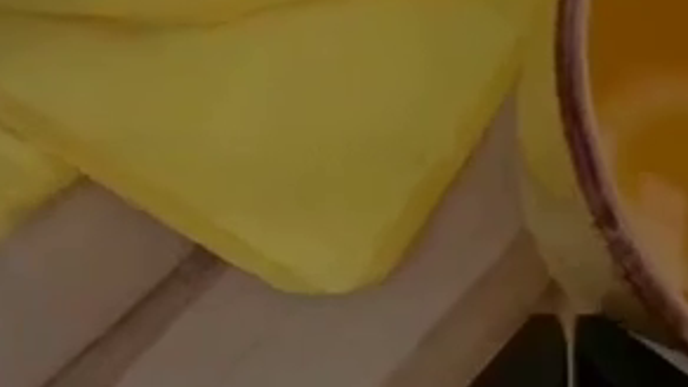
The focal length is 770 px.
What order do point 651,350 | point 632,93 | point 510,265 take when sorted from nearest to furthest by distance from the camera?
point 651,350
point 632,93
point 510,265

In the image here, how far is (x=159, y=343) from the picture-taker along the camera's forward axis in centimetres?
17.8

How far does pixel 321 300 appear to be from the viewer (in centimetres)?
17.5

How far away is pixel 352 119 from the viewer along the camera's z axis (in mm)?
171

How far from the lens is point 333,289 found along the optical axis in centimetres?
16.6

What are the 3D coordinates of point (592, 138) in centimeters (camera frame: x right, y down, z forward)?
(2.5, -0.6, 7.5)

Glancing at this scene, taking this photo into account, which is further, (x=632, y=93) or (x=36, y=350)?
(x=36, y=350)

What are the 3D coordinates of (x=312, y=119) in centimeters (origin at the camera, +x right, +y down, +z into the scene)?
(-0.6, -1.6, 17.2)

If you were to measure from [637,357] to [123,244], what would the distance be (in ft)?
0.417

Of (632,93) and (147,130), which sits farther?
(147,130)

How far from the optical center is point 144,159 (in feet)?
0.563

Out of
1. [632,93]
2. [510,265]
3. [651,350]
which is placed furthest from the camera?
[510,265]

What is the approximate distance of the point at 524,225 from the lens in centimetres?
17.3

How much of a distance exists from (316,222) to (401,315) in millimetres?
29

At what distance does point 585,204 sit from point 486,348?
0.329 feet

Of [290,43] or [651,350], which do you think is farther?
[290,43]

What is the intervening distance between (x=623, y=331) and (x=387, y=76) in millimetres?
95

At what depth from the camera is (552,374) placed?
0.268 ft

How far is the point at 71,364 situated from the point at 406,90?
0.307 feet

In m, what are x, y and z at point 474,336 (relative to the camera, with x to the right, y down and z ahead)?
(0.030, 0.032, 0.171)

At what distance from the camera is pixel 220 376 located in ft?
0.575

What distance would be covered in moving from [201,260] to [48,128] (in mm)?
41

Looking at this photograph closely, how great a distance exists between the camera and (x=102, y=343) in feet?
0.586
